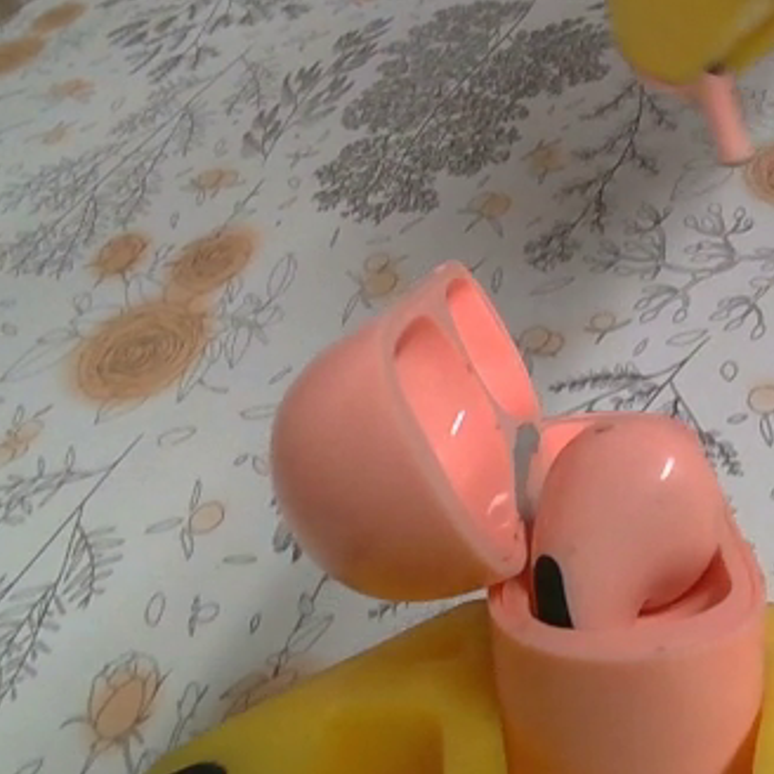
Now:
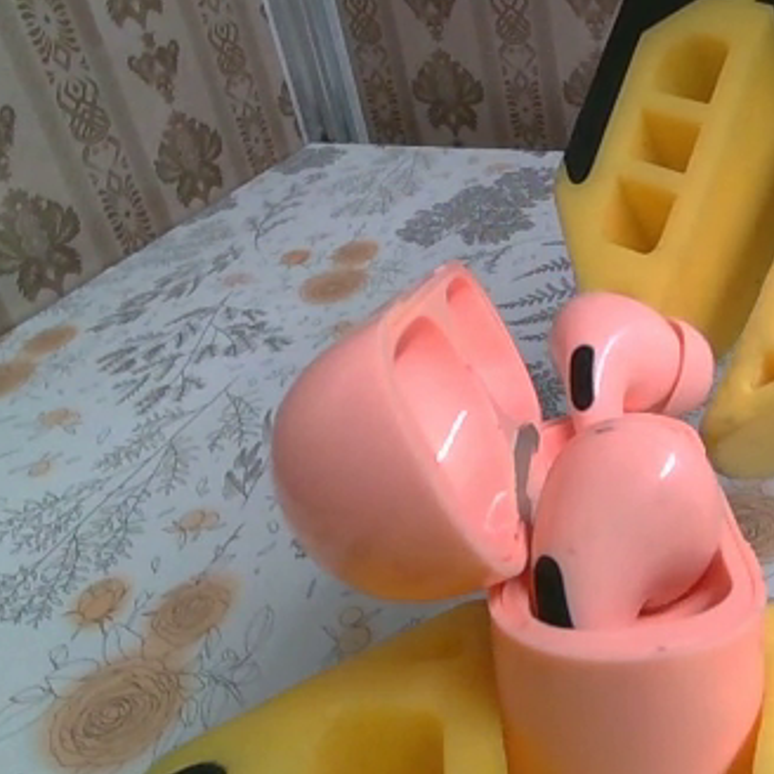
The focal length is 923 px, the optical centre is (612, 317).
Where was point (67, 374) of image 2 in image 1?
[77, 48]
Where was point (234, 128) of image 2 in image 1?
out of view
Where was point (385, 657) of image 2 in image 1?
on the gripper
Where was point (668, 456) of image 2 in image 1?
moved
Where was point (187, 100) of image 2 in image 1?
out of view
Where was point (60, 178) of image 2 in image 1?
out of view
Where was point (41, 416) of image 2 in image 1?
[53, 88]
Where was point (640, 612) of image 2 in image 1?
moved
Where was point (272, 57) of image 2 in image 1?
out of view
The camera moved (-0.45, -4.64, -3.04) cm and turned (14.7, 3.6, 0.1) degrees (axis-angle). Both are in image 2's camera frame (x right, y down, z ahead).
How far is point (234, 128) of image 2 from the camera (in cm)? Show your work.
Match in image 1: out of view, so can't triangulate
Depth ≈ 73.4 cm
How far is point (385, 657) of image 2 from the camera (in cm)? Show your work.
Match in image 1: it moves with the camera, so can't triangulate
Depth ≈ 7.7 cm
